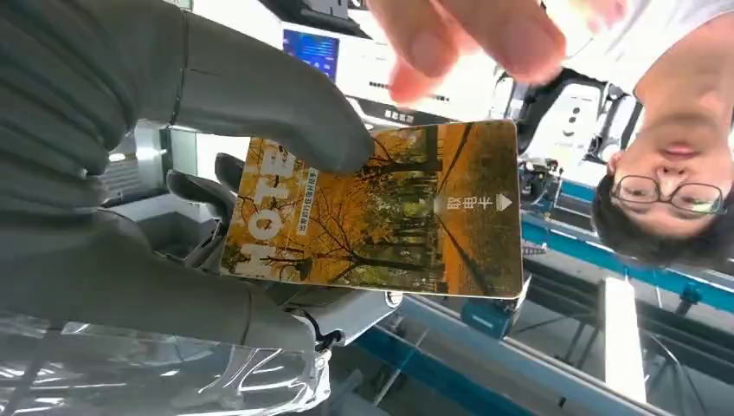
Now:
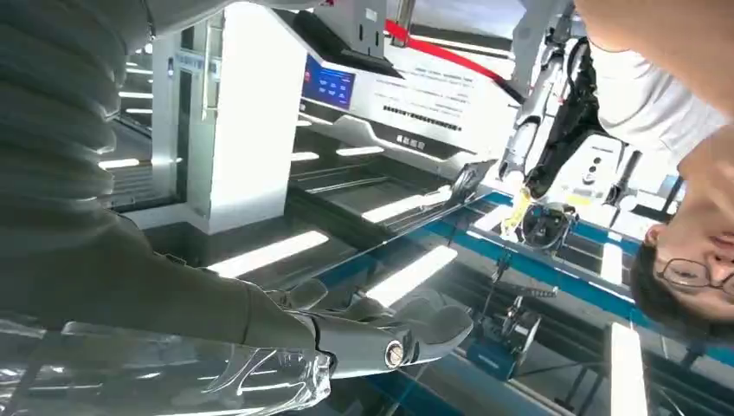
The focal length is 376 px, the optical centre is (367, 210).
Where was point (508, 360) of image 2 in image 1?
[501, 319]
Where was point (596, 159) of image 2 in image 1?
[575, 110]
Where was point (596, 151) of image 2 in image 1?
[575, 101]
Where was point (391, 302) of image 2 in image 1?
hidden
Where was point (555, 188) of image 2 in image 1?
[536, 142]
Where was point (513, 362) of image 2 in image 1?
[506, 320]
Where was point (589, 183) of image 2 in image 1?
[570, 134]
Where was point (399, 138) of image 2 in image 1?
[387, 113]
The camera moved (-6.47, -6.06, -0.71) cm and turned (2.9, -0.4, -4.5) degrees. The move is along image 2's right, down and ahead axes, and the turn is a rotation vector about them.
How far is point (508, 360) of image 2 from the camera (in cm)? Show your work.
In image 1: (501, 319)
Lens distortion: small
Without the rotation = (501, 319) rotated by (-2.9, 0.4, 4.5) degrees = (496, 351)
Parallax in x = 496 - 508 = -12 px
Pixels from centre = 496 - 367 = 129 px
Depth = (focal length * move right - pixels from centre * move ahead) / parallax = (376 * (-6.47) - 129 * (-0.71)) / (-12) = (-2432.72 - (-91.59)) / (-12) = -2341.13 / (-12) = 195.1 cm
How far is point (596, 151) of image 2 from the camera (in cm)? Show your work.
In image 1: (575, 101)
Lens distortion: small
Without the rotation = (575, 101) rotated by (-2.9, 0.4, 4.5) degrees = (583, 137)
Parallax in y = 137 - 151 = -14 px
Pixels from centre = 137 - 210 = -73 px
Depth = (focal length * move down - pixels from centre * move ahead) / parallax = (376 * (-6.06) - (-73) * (-0.71)) / (-14) = (-2278.56 - 51.83) / (-14) = -2330.39 / (-14) = 166.5 cm
